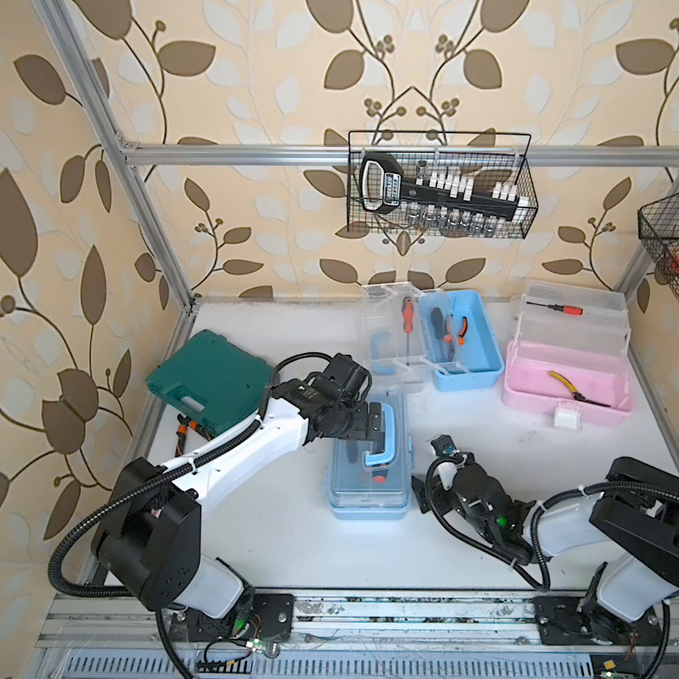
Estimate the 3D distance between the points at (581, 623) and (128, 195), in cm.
120.4
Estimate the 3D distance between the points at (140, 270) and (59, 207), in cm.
27.3
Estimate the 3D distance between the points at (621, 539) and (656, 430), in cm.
61.8
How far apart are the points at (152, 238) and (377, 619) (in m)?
0.950
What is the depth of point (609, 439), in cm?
97.3
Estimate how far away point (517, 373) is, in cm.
107.7
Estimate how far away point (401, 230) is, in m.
1.117
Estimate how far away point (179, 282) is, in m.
1.201
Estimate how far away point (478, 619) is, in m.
0.762
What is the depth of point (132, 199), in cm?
99.2
